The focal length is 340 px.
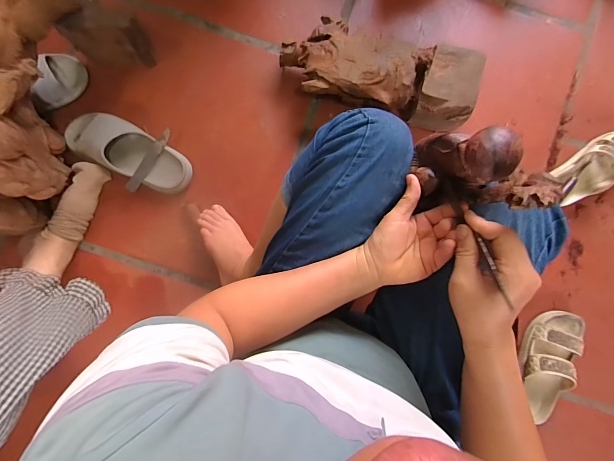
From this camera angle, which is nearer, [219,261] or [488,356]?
[488,356]

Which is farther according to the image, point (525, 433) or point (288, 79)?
point (288, 79)

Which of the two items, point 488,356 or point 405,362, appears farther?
point 405,362

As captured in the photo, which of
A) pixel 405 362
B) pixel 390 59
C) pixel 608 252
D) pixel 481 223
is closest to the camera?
pixel 481 223

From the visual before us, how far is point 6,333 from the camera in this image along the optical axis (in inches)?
17.45

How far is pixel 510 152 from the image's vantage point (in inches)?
11.61

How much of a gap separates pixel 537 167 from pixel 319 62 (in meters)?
0.503

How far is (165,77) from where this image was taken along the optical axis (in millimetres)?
693

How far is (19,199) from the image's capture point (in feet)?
1.866

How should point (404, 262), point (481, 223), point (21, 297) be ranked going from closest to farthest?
point (481, 223) → point (404, 262) → point (21, 297)

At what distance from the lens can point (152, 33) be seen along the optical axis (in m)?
0.690

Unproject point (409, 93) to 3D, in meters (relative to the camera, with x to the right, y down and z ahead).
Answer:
(0.196, -0.261, 0.644)

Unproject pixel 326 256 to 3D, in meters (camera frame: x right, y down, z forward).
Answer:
(0.024, 0.032, 0.416)

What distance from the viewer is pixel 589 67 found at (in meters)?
0.718

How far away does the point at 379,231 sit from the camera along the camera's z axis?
0.391 meters

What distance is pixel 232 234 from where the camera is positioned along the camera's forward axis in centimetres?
64.1

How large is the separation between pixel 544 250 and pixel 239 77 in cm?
62.3

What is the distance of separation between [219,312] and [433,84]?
545 mm

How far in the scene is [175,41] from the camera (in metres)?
0.695

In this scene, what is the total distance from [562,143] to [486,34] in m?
0.282

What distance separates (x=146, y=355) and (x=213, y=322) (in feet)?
0.465

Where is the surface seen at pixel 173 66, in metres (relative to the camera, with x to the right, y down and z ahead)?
(-0.272, -0.335, 0.692)

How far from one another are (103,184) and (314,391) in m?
0.611
